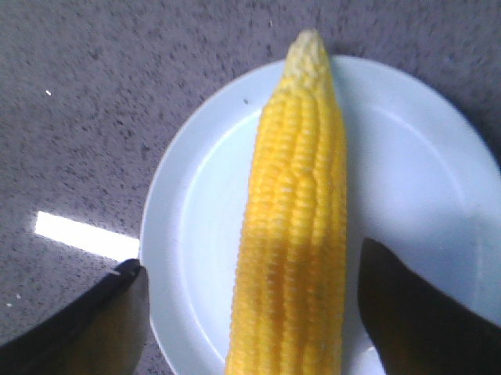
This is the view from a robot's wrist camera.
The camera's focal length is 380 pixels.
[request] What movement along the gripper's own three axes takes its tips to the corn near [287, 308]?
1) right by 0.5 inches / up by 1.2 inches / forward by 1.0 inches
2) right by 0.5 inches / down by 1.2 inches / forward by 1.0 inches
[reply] 2) right by 0.5 inches / down by 1.2 inches / forward by 1.0 inches
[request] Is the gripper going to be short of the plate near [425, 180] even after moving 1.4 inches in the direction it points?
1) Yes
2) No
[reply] 1) Yes
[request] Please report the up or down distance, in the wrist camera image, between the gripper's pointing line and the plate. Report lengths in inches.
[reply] up by 0.4 inches
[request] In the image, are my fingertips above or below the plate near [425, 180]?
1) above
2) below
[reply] 2) below
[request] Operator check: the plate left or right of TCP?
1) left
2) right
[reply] 2) right
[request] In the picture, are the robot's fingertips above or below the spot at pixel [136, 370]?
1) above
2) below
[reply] 1) above
